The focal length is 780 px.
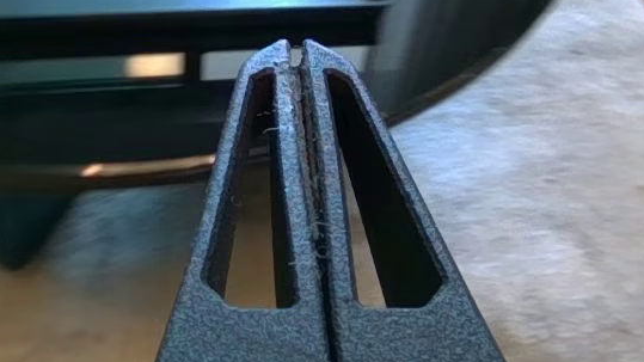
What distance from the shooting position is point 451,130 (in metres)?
1.127

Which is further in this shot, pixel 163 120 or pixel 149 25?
pixel 149 25

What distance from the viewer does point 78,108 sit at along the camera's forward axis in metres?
0.475

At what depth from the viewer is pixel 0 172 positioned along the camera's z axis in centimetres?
44.0

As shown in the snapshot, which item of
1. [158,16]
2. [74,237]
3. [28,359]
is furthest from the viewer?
[74,237]

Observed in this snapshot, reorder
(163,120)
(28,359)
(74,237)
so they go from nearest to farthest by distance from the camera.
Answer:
1. (163,120)
2. (28,359)
3. (74,237)

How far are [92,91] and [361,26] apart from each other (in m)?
0.201

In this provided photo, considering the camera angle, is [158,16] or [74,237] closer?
[158,16]

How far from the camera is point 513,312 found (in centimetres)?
96.2

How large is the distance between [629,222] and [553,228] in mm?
105

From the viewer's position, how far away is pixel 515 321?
952 mm

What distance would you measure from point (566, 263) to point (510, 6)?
502 mm

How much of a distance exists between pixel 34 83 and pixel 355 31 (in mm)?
229

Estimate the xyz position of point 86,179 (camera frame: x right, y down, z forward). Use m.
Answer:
(-0.138, 0.000, 0.447)

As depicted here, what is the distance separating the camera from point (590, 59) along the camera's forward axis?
1.268 metres

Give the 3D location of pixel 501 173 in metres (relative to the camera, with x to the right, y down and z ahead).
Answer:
(0.238, -0.012, 1.092)

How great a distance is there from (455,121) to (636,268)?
297 mm

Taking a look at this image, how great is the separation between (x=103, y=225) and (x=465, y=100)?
553mm

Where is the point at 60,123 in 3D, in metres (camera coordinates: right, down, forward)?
(-0.162, -0.035, 0.465)

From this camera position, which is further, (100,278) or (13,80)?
(100,278)

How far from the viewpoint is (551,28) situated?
1.301 meters

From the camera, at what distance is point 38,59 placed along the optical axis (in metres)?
0.499

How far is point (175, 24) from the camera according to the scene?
532mm
